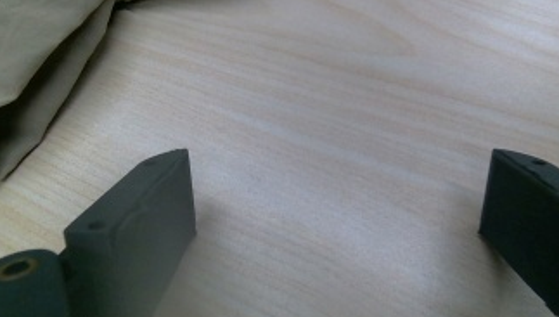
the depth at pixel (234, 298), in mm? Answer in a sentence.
Pixel (234, 298) has a depth from the camera of 113 millimetres.
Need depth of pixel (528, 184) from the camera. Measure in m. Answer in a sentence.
Looking through the camera, pixel (528, 184) is about 0.077 metres away.
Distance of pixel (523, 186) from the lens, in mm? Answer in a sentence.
Measured from the camera, pixel (523, 186) is 78 millimetres away.
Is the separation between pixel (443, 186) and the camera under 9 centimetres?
no
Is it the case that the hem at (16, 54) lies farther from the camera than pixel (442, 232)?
yes
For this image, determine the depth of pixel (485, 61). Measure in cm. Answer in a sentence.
Seen from the camera, pixel (485, 61) lies at a depth of 13.7 centimetres.
